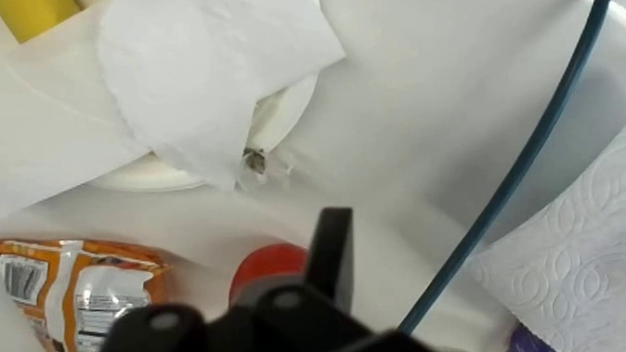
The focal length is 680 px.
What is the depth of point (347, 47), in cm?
39.4
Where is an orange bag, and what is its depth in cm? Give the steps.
Location: (77, 281)
Opposite edges: (29, 321), (154, 251)
Apparent size = √((154 − 29)² + (321 − 251)²) = 143 px
Real size ≈ 9.6 cm
Distance from the camera = focal length × real size / apparent size = 680 × 9.6 / 143 = 45.7 cm
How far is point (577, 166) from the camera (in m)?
0.450
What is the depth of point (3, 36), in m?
0.368
